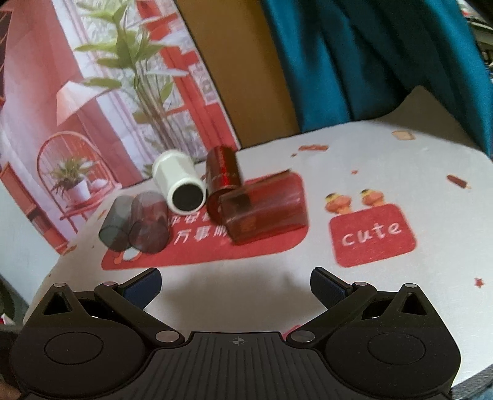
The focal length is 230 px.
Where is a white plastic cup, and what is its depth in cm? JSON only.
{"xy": [175, 175], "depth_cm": 36.1}
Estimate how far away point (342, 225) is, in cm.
24.3
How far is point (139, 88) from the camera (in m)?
0.609
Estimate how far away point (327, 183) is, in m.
0.310
